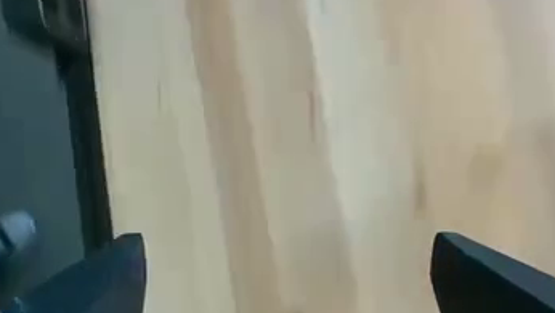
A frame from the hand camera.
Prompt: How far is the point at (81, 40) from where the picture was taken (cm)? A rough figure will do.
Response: around 32 cm

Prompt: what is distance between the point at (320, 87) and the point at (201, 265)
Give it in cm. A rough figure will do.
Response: around 13 cm

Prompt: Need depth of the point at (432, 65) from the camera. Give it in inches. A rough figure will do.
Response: around 12 in

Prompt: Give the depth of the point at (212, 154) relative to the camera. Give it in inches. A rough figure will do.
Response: around 12 in

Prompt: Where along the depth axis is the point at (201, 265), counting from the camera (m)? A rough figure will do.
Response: around 0.31 m

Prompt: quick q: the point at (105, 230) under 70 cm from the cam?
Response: yes

